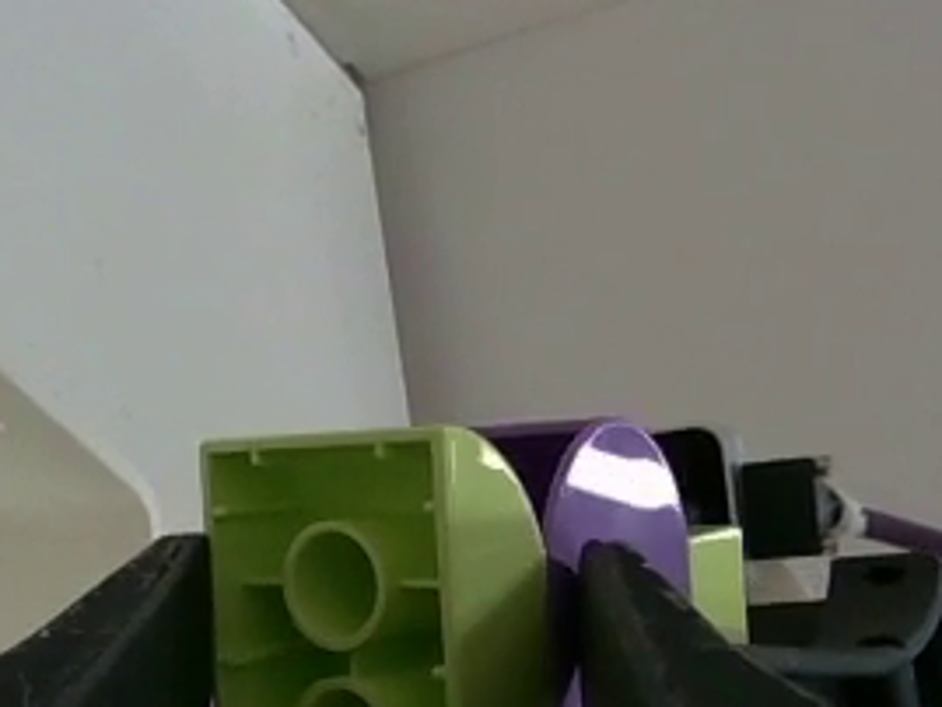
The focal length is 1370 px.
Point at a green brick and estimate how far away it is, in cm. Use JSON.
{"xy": [379, 565], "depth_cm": 13.6}
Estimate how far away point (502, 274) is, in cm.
86.4
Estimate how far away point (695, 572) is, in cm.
18.5
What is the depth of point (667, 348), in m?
0.817
